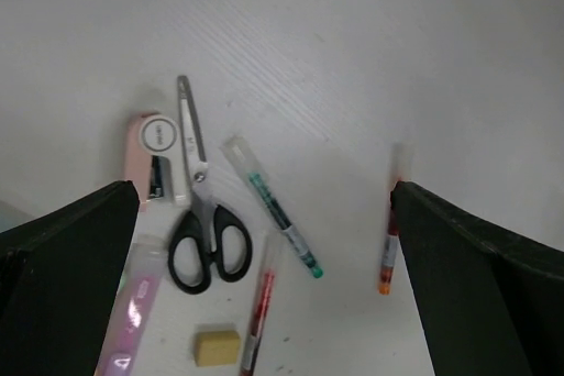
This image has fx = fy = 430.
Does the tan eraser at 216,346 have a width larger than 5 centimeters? no
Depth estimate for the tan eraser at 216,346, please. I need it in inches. Approximately 12.9 inches.
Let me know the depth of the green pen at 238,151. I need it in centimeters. It's about 31.9 centimeters away.
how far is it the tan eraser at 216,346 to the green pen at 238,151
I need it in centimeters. I get 15.1 centimeters.
